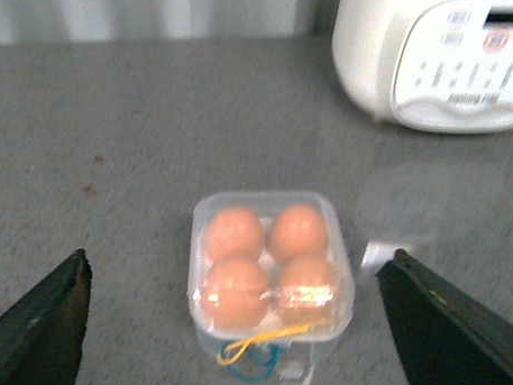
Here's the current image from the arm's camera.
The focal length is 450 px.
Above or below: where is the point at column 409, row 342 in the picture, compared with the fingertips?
below

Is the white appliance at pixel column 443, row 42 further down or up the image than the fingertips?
up

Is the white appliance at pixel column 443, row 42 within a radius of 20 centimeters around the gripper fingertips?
no

